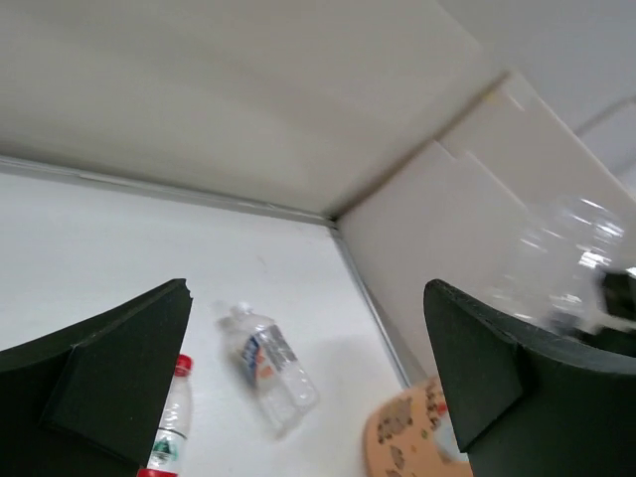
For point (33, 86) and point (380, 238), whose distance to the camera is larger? Point (380, 238)
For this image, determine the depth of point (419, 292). 92.8 centimetres
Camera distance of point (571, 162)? 77.1 centimetres
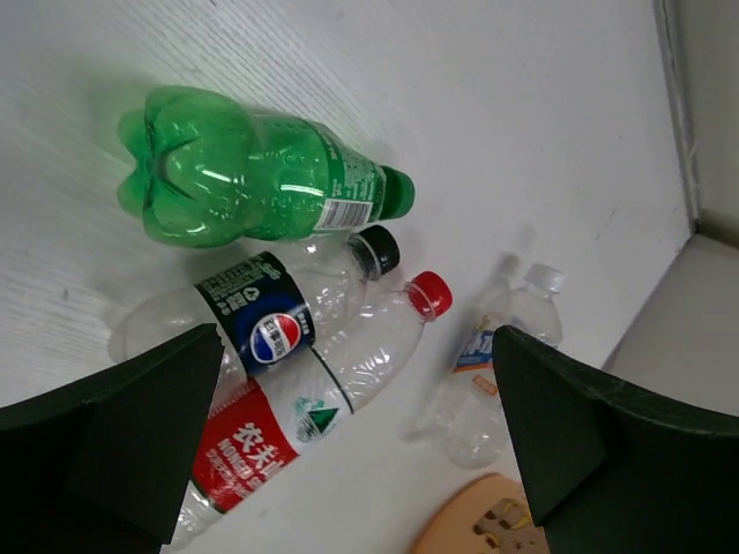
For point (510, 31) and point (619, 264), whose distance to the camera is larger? Point (619, 264)
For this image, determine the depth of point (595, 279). 54.2 centimetres
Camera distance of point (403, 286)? 34.2 centimetres
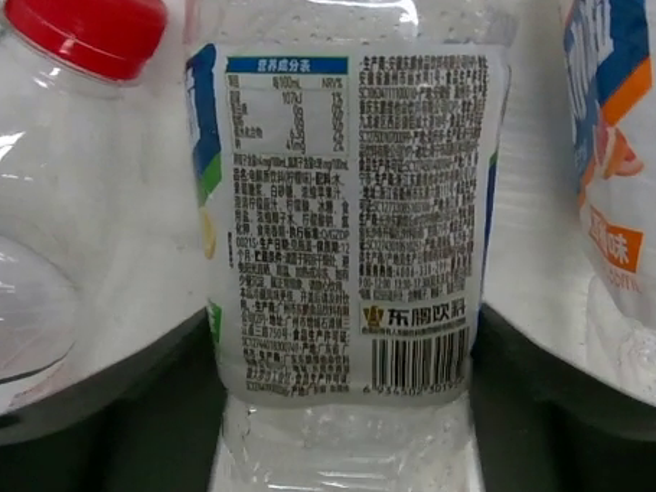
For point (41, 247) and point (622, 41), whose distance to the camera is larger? Point (41, 247)
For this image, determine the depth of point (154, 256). 18.8 centimetres
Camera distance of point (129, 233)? 18.7 centimetres
